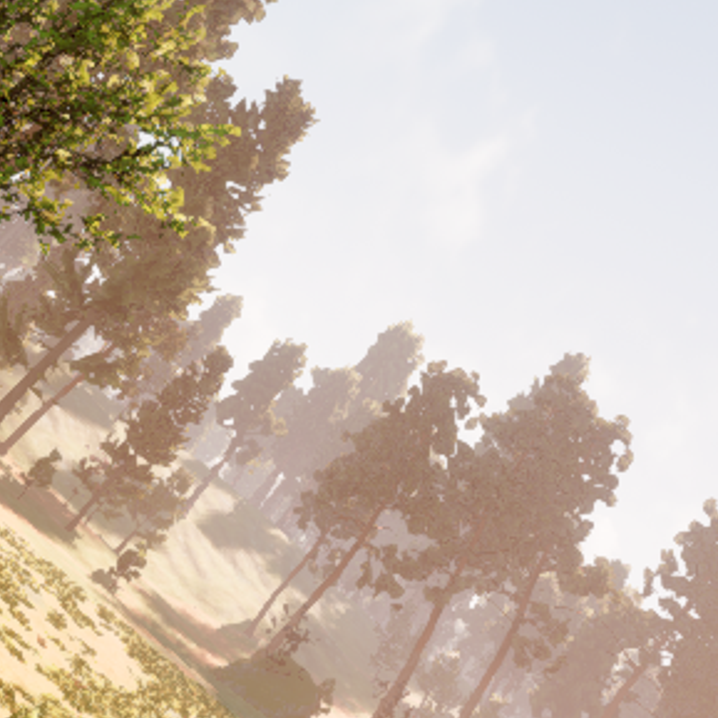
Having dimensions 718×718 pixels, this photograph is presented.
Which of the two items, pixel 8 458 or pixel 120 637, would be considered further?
pixel 8 458

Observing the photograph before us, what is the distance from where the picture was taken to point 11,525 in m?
38.0

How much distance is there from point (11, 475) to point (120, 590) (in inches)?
415

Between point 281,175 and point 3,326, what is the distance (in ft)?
68.3

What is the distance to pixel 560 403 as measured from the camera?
69.9 metres

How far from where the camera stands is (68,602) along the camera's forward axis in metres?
30.5

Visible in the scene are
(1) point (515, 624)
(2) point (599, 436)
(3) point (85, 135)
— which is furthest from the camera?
(2) point (599, 436)

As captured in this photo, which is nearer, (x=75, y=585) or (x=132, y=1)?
(x=132, y=1)

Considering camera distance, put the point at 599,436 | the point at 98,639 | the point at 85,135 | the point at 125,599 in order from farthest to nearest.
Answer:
1. the point at 599,436
2. the point at 125,599
3. the point at 98,639
4. the point at 85,135

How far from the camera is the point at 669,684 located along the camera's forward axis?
252 feet

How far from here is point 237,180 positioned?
53512 millimetres

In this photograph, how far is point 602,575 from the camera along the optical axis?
218 feet

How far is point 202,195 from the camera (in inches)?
2056

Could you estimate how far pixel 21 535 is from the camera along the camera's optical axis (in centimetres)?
3790

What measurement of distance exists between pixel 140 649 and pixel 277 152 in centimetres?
3405

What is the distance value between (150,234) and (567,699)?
60.4 m

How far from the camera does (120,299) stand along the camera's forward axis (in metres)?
47.1

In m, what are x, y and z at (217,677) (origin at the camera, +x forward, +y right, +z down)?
(49.26, -8.64, 19.35)

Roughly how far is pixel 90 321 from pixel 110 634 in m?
24.2

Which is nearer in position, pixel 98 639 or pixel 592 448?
pixel 98 639

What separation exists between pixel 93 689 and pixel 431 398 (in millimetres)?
46604

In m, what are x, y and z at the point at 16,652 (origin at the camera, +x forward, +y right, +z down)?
(18.83, -8.03, 6.83)

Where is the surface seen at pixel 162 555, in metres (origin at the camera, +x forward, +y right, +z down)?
(79.13, -19.35, 19.23)
